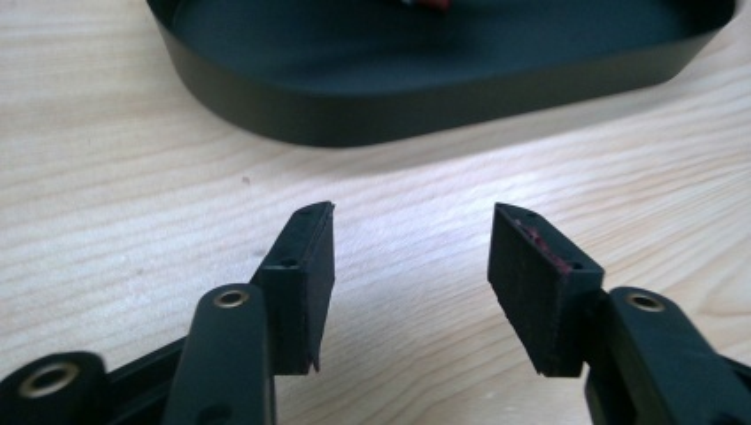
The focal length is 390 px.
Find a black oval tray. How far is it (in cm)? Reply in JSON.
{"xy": [425, 98], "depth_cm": 14.2}
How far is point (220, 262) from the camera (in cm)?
12.8
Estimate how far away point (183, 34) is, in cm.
17.8
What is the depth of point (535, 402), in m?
0.12
